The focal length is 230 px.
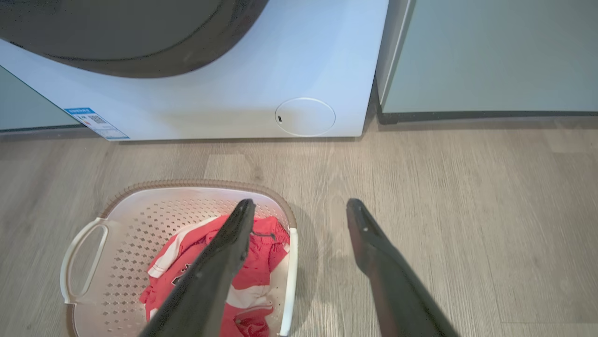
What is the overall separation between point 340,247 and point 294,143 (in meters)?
0.239

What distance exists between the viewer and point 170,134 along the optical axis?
0.501 m

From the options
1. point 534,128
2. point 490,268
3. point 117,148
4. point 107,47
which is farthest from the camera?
point 117,148

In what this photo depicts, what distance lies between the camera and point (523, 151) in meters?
0.454

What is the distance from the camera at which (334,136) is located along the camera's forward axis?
18.84 inches

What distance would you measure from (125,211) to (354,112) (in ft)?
1.317

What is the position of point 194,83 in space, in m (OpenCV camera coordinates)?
(-0.160, -0.129, 0.356)

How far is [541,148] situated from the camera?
0.453 m

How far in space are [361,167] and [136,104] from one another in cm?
44.5

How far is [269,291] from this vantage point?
36.1 cm

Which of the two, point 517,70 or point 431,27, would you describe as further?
point 517,70

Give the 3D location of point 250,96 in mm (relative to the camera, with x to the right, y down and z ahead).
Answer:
(-77, -115, 379)

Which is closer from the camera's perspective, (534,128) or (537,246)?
(537,246)

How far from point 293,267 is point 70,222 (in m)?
0.557

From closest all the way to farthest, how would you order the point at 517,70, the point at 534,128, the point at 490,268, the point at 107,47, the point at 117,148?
the point at 107,47
the point at 517,70
the point at 490,268
the point at 534,128
the point at 117,148

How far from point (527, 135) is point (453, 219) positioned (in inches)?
10.64

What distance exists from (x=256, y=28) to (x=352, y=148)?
0.306 metres

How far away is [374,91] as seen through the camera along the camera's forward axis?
1.446ft

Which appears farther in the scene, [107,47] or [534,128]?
[534,128]

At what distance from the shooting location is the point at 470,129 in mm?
489

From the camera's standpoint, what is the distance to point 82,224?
0.487 metres

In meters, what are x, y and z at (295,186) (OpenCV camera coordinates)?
(-0.006, 0.041, 0.470)

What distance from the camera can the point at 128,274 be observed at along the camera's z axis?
354mm
